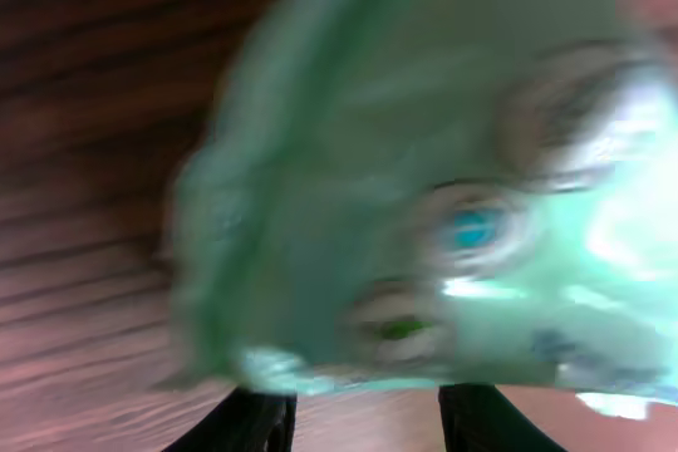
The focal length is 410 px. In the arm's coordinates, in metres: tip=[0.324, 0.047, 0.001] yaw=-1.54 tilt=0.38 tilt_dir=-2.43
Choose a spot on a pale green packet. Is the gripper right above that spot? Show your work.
Pale green packet: at (358, 286)
Where the gripper would land: (362, 346)
Gap right in the image ~ -0.004 m
Gap up in the image ~ 0.040 m
Image right, in the arm's axes = (cos(yaw), sin(yaw)) = (cos(-1.54), sin(-1.54)) = (0.031, -1.000)
Image up, in the arm's axes = (-sin(yaw), cos(yaw)) = (1.000, 0.031)
Move = gap right * image right + gap up * image up = -0.004 * (0.031, -1.000) + 0.040 * (1.000, 0.031) = (0.040, 0.005) m
Goal = tip + move = (0.324, 0.047) + (0.040, 0.005) = (0.364, 0.052) m
Distance to move = sqrt(0.040**2 + 0.005**2) = 0.040 m
Lined up (within 0.02 m)? 0.040 >= 0.02, so no
